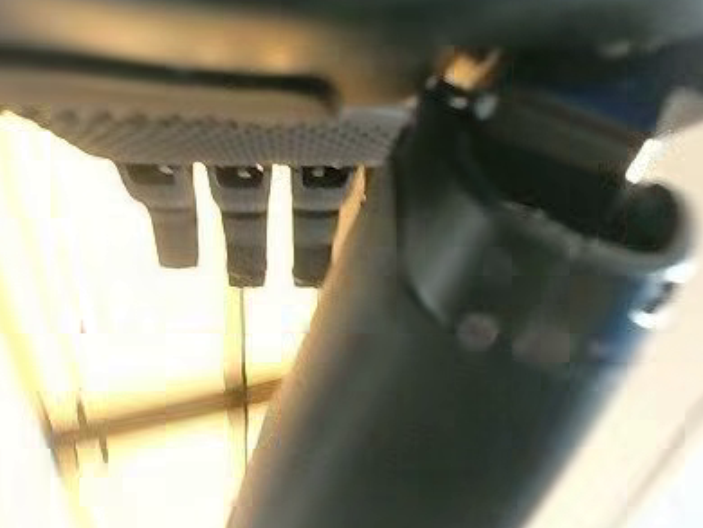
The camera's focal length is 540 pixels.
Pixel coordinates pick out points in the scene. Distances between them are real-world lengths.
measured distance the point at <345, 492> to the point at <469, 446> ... 0.018 m
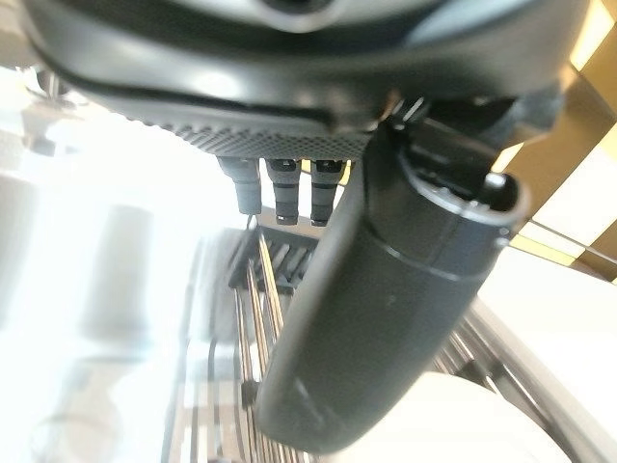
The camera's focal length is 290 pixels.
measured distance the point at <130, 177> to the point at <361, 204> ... 0.265 m
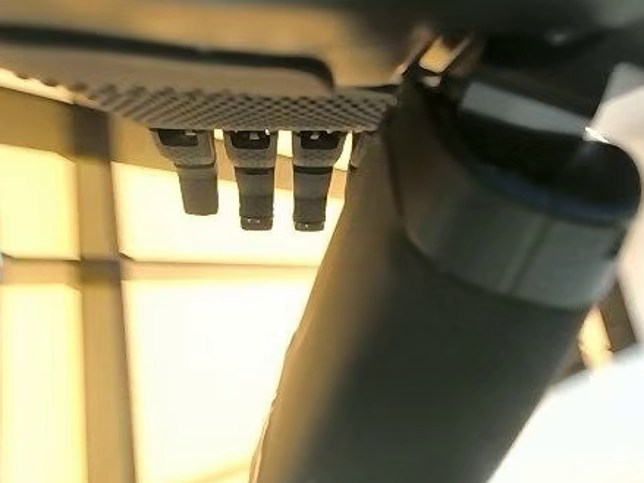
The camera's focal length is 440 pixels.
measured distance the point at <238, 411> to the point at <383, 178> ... 0.549 m
